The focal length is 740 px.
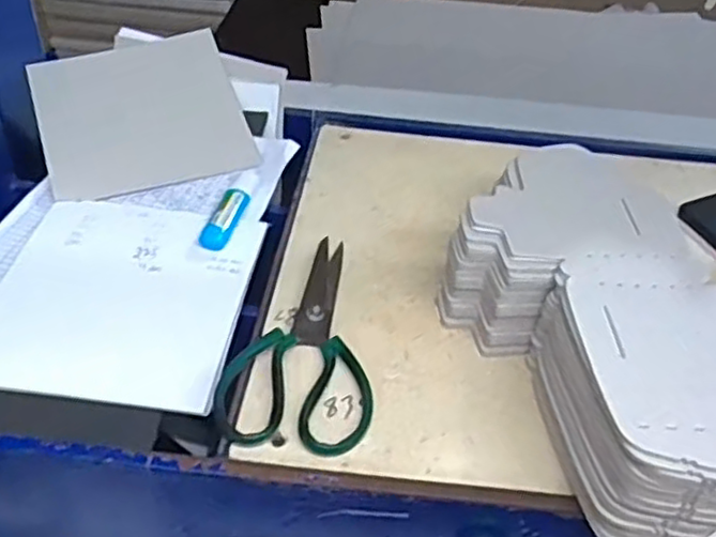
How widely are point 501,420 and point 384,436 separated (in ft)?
0.272

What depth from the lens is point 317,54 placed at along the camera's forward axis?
1.947 metres

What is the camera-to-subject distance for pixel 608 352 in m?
0.449

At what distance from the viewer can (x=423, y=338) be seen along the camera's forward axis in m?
0.577

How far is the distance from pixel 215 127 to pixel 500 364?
1.474ft

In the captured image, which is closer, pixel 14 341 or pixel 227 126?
pixel 14 341

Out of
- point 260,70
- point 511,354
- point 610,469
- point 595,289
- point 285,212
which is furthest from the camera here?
point 260,70

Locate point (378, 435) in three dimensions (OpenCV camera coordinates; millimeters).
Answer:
(14, 113, 511)

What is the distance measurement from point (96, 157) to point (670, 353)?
651mm

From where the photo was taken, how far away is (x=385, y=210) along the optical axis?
0.691 m

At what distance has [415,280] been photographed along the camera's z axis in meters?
0.620

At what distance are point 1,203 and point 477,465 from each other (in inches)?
19.01

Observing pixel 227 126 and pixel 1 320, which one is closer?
pixel 1 320

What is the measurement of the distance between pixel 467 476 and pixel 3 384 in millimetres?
340

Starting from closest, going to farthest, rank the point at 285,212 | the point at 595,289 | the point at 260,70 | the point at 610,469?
the point at 610,469, the point at 595,289, the point at 285,212, the point at 260,70

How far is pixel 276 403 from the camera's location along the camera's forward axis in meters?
0.515

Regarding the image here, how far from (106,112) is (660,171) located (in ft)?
1.998

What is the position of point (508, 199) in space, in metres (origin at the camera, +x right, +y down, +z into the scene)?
(0.116, -0.053, 0.562)

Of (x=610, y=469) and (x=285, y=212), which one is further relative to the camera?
(x=285, y=212)

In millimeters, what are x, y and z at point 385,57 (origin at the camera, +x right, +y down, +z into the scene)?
(76, -580, 1995)

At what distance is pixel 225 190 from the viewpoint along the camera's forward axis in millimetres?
704

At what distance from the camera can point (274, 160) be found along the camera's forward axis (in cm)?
72.6

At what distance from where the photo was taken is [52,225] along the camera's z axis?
660mm
